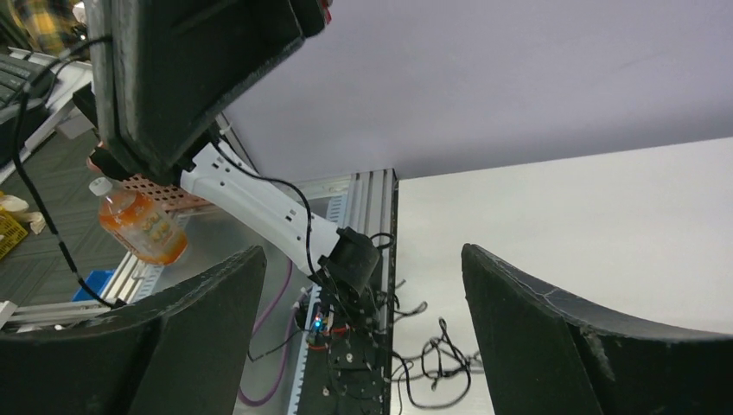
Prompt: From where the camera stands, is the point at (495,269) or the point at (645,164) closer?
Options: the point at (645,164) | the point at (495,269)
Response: the point at (495,269)

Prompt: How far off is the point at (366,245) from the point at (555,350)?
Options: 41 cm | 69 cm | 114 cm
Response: 41 cm

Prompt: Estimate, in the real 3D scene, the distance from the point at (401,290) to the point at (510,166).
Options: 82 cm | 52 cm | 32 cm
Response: 32 cm

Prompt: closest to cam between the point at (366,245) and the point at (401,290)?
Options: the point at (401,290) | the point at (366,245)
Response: the point at (366,245)

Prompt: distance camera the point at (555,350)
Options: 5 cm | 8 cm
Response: 8 cm

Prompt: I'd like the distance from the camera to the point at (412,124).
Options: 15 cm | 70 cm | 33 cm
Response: 70 cm

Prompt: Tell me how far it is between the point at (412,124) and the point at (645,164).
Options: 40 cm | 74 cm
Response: 40 cm

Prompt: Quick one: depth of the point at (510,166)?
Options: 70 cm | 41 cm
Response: 70 cm

